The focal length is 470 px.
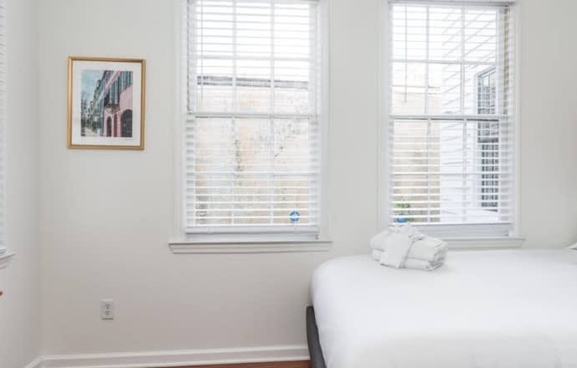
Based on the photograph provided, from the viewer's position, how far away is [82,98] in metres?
3.05

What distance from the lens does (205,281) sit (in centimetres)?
310

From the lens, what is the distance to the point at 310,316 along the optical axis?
279 cm

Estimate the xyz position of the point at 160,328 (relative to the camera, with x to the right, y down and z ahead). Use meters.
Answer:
(-0.80, 0.91, 3.10)

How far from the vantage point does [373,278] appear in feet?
7.48

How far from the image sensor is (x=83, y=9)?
303 cm

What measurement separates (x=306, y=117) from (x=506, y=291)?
1.65m

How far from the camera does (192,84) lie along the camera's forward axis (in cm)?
309

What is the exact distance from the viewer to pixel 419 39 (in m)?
3.06

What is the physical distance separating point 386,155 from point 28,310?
2369mm

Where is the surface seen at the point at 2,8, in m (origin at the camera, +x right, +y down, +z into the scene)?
(-1.53, -0.95, 2.67)

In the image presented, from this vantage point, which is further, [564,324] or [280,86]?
[280,86]

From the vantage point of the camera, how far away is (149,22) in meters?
3.03

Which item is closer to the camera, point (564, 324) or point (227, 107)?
point (564, 324)

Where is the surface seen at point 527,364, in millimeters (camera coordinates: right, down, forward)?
(774, 583, 1469)

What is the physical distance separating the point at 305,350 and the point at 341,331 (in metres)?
1.50

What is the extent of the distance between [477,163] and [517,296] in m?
1.40

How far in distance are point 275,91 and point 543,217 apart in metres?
2.01

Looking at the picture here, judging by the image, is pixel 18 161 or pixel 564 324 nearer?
pixel 564 324

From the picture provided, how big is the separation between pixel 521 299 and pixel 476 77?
70.0 inches

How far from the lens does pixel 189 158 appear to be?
3105mm
